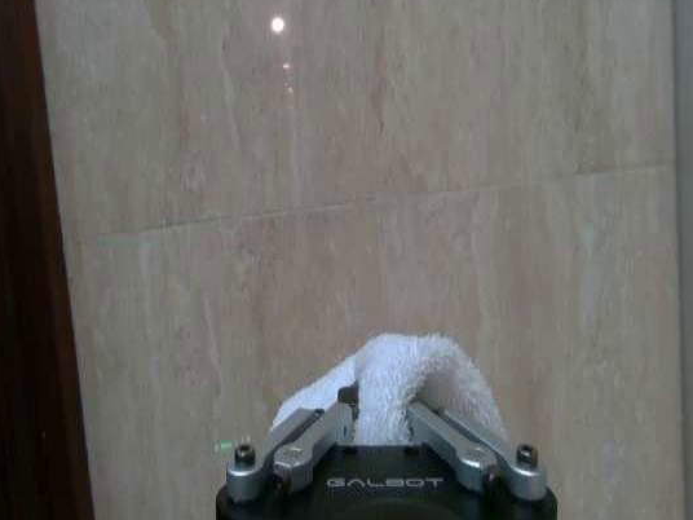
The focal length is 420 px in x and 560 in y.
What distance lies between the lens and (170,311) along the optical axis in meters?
0.335

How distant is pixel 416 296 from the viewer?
34.4 cm

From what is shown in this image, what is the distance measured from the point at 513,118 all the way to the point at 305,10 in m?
0.179

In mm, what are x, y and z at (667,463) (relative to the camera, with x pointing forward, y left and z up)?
(358, -279, -132)

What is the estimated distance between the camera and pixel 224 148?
0.331 metres

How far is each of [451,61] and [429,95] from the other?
27 mm

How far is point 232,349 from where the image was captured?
0.339 metres

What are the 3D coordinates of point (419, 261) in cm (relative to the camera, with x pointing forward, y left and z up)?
(34.3, -6.0, -0.1)

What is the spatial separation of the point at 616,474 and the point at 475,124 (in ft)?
0.843

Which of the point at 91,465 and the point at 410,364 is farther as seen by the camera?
the point at 91,465

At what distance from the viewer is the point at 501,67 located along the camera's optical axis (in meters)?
0.338

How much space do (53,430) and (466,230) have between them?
340mm

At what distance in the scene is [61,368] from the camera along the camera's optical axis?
31.3 cm

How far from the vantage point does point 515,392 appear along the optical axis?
35.2 cm

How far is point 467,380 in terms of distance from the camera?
178mm

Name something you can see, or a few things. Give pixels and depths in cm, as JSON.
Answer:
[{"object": "beige tiled wall", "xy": [360, 150], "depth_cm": 33.6}, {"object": "terry cloth", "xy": [404, 383], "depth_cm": 16.6}]

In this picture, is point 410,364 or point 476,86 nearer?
point 410,364
